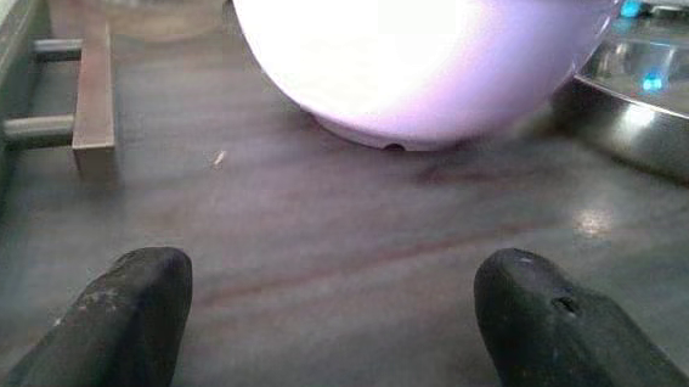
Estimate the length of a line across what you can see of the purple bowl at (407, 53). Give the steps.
Physical size ≈ 10.9 cm
Opposite edges: (253, 53), (592, 53)
Apparent size = 592 - 253 = 339 px
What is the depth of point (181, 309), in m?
0.097
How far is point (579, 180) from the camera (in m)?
0.171
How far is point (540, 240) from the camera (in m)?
0.139
